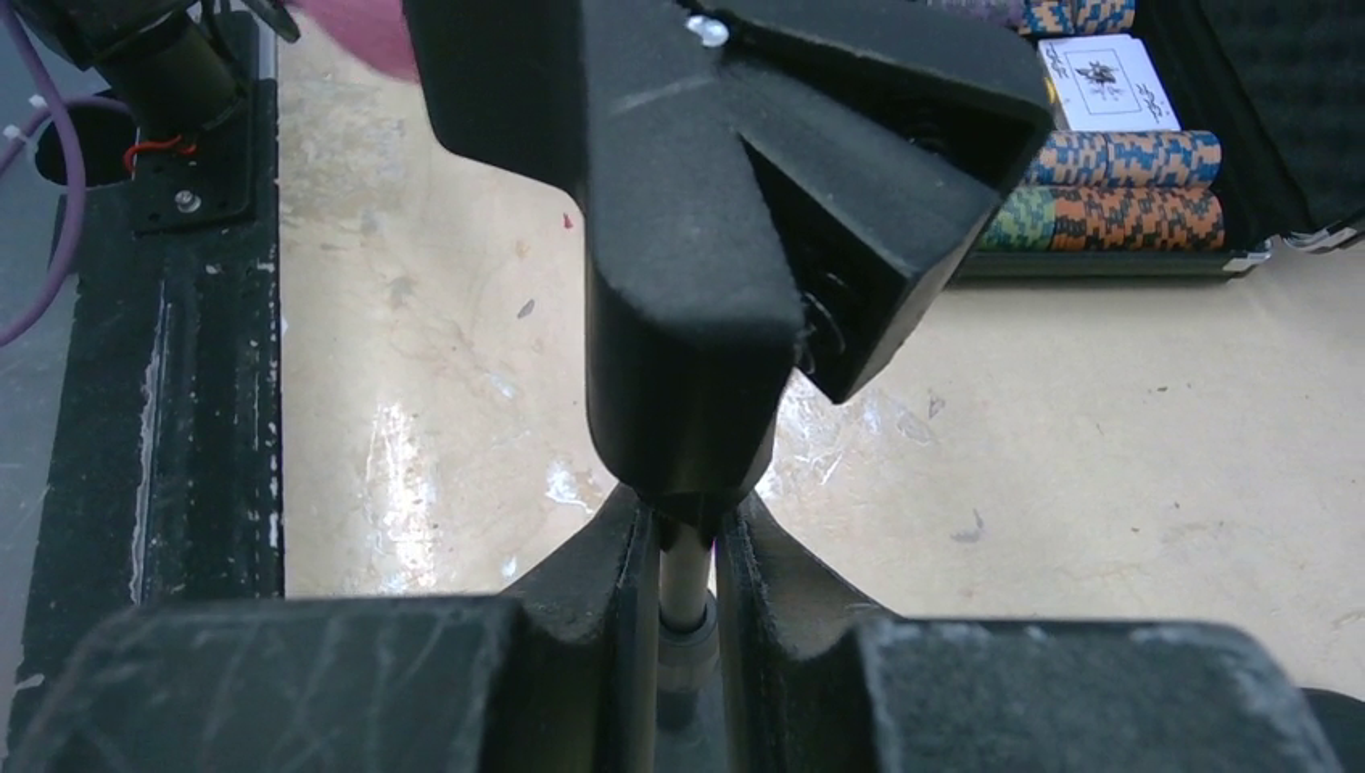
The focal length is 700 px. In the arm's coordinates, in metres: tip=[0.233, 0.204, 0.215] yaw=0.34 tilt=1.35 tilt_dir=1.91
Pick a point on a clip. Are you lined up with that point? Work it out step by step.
Clip: pixel (726, 210)
Spot straight below the gripper: (686, 519)
Gap right in the picture ~ 0.004 m
Gap up in the picture ~ -0.004 m
Picture right, in the arm's axes = (cos(yaw), sin(yaw)) = (cos(0.34), sin(0.34)) = (0.943, 0.333)
Picture up, in the arm's axes = (-sin(yaw), cos(yaw)) = (-0.333, 0.943)
Move = gap right * picture right + gap up * picture up = 0.004 * (0.943, 0.333) + (-0.004) * (-0.333, 0.943) = (0.005, -0.002) m
Goal = tip + move = (0.233, 0.204) + (0.005, -0.002) = (0.238, 0.202) m
Length of the move = sqrt(0.005**2 + (-0.002)**2) = 0.005 m
Lined up (within 0.02 m)? 0.005 < 0.02, so yes
